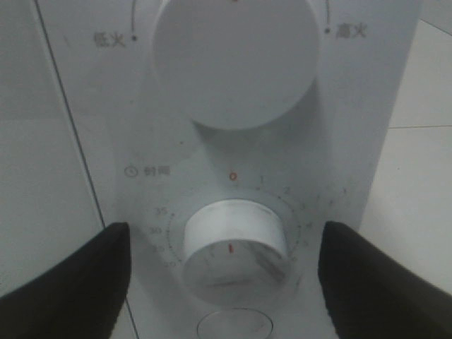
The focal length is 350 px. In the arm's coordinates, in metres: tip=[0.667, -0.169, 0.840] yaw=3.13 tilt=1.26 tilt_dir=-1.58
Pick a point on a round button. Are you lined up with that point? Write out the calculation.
Round button: pixel (234, 61)
Where the gripper would land, going straight down: (226, 247)
Offset right in the picture ≈ 0.001 m
Offset up in the picture ≈ -0.003 m
Picture right, in the arm's axes = (cos(yaw), sin(yaw)) = (cos(3.13), sin(3.13)) = (-1.000, 0.012)
Picture up, in the arm's axes = (-sin(yaw), cos(yaw)) = (-0.012, -1.000)
Move = offset right * picture right + offset up * picture up = 0.001 * (-1.000, 0.012) + (-0.003) * (-0.012, -1.000) = (-0.001, 0.003) m
Goal = tip + move = (0.667, -0.169) + (-0.001, 0.003) = (0.666, -0.166) m
Length of the move = sqrt((-0.001)^2 + 0.003^2) = 0.003 m
Lined up (within 0.02 m)? 0.003 < 0.02, so yes
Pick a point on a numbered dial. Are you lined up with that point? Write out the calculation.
Numbered dial: pixel (236, 265)
Where the gripper would land, going straight down: (226, 247)
Offset right in the picture ≈ 0.002 m
Offset up in the picture ≈ -0.007 m
Picture right, in the arm's axes = (cos(yaw), sin(yaw)) = (cos(3.13), sin(3.13)) = (-1.000, 0.012)
Picture up, in the arm's axes = (-sin(yaw), cos(yaw)) = (-0.012, -1.000)
Move = offset right * picture right + offset up * picture up = 0.002 * (-1.000, 0.012) + (-0.007) * (-0.012, -1.000) = (-0.002, 0.007) m
Goal = tip + move = (0.667, -0.169) + (-0.002, 0.007) = (0.665, -0.162) m
Length of the move = sqrt((-0.002)^2 + 0.007^2) = 0.007 m
Lined up (within 0.02 m)? 0.007 < 0.02, so yes
